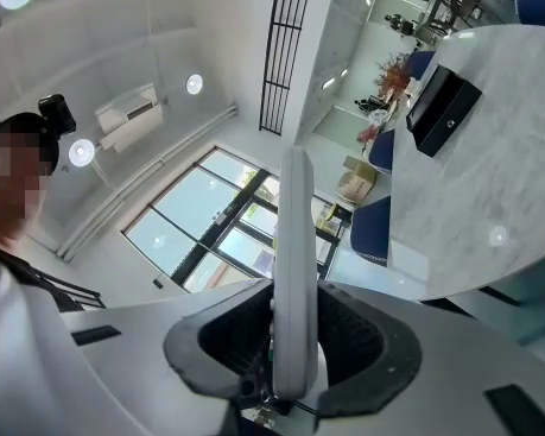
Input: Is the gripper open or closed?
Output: Closed around a white object
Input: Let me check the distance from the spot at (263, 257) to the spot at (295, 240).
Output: 3.74 metres.
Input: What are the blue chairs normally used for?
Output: Sitting on
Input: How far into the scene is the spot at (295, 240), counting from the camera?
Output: 0.10 metres.
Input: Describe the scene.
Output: A gripper holds a long, pale object upright in a bright room with white walls and large dark-framed windows. A marble-patterned table with a black box on it and dark blue chairs around it is on the right. A person in a white top and dark cap, with a blurred face, is at the left edge.
